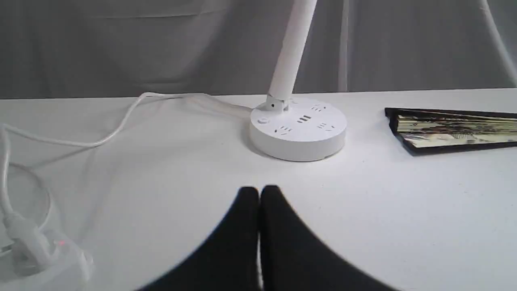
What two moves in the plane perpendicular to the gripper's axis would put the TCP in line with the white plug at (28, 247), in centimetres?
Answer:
Left: 18.0 centimetres, then down: 12.1 centimetres.
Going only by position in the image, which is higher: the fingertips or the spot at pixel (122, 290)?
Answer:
The fingertips.
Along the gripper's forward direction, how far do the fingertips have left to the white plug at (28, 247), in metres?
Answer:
Roughly 0.137 metres.
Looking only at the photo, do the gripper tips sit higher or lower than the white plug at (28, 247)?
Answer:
Higher.
